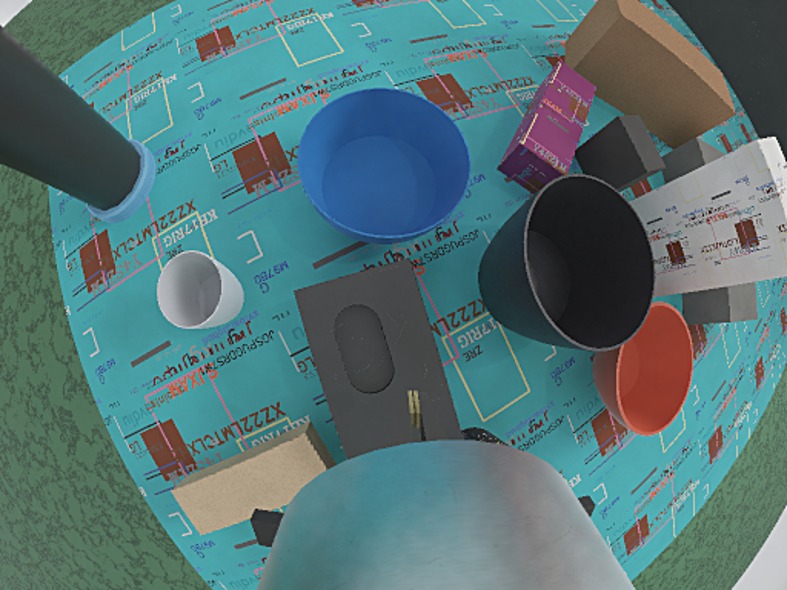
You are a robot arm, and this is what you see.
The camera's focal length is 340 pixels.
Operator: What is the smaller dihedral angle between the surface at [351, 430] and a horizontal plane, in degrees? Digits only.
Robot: 0
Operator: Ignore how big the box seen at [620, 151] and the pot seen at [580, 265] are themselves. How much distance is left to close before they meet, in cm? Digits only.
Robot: 8
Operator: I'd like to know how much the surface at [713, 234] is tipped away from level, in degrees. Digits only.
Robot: 90
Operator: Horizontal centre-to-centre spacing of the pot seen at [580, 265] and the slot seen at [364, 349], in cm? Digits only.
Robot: 17
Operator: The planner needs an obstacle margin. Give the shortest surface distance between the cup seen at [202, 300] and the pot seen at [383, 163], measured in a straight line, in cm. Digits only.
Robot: 8
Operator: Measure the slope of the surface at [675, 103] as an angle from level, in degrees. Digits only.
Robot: 90
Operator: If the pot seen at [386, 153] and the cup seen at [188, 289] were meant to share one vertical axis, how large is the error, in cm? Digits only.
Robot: 18
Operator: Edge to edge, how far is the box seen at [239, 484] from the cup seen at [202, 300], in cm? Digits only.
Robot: 10
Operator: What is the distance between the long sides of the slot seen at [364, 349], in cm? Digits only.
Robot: 3
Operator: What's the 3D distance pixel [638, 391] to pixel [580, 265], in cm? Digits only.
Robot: 17
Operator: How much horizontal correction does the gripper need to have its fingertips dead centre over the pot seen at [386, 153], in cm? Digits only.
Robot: 17
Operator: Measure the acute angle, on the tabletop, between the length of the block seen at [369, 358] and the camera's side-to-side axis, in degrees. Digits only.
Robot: 73
